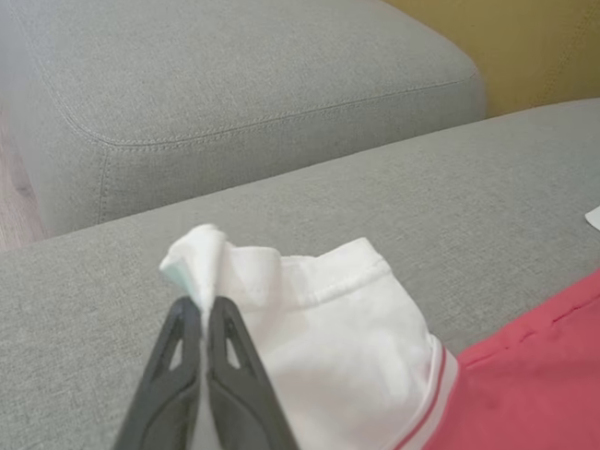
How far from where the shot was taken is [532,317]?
0.248m

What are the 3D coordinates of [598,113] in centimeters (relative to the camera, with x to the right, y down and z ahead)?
(29.3, -10.9, 52.4)

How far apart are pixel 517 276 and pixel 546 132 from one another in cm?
23.2

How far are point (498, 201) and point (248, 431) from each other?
307 mm

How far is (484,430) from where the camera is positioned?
0.195 m

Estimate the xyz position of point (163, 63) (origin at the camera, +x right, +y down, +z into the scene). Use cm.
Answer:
(-14.1, -16.8, 46.6)

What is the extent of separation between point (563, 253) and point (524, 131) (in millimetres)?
189

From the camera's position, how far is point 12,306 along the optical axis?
20.7 centimetres

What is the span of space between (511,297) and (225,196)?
0.187 metres

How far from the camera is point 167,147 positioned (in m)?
0.410

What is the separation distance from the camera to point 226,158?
442 mm

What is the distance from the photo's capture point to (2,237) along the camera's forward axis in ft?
2.266

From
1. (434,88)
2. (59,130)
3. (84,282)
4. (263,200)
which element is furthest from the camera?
(434,88)

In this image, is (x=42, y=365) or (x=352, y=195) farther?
(x=352, y=195)

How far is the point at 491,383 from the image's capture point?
0.213m

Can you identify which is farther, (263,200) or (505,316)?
(263,200)

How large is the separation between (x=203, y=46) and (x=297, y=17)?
0.480 feet

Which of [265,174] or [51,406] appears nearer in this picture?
[51,406]

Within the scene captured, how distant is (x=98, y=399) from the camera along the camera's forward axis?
174 millimetres

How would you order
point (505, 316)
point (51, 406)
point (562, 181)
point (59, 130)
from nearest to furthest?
point (51, 406) < point (505, 316) < point (562, 181) < point (59, 130)

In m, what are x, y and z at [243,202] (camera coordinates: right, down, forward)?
(-0.039, -0.016, 0.317)

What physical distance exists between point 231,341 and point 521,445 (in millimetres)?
161

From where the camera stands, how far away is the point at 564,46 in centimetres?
65.8
